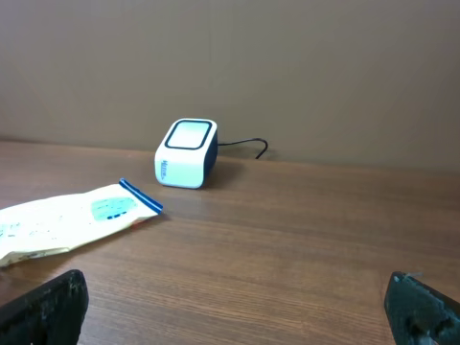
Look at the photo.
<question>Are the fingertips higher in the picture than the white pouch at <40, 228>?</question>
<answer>No.</answer>
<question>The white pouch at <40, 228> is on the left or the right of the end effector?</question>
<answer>Left, that's it.</answer>
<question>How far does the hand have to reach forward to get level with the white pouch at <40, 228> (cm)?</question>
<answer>23.9 cm forward.</answer>
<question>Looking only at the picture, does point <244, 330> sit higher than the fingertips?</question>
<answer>No.</answer>
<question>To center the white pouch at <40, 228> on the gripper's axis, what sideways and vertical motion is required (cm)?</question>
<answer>Move the gripper 24.0 cm left and 14.7 cm down.</answer>
